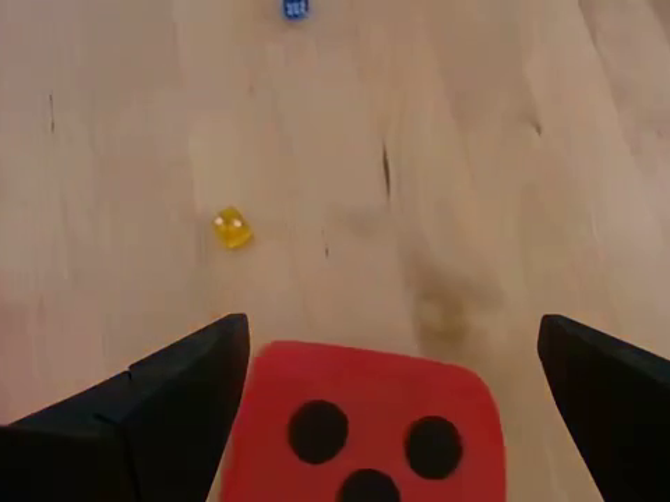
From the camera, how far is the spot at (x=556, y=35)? I'd say 29.0 centimetres.
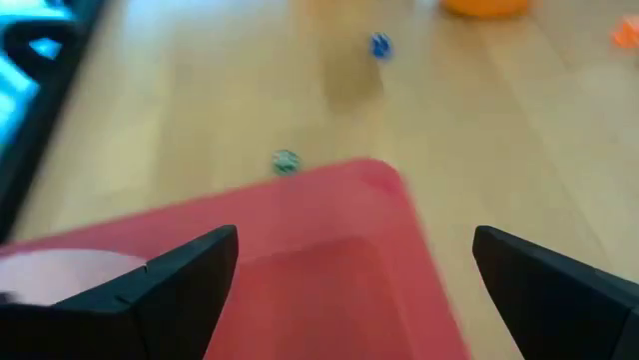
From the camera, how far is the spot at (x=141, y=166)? I'd say 27.1 centimetres.
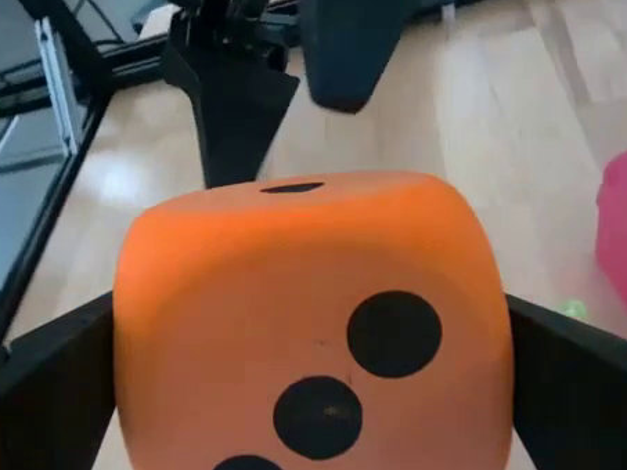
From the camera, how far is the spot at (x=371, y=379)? I'd say 8.2 centimetres.
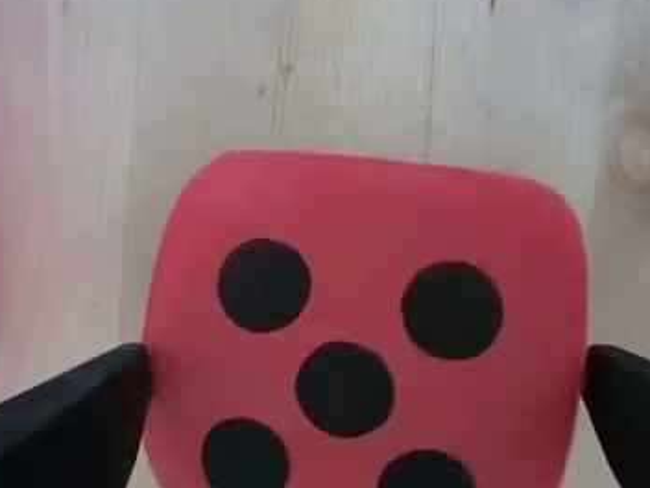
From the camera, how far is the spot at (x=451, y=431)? I'd say 10.8 centimetres.
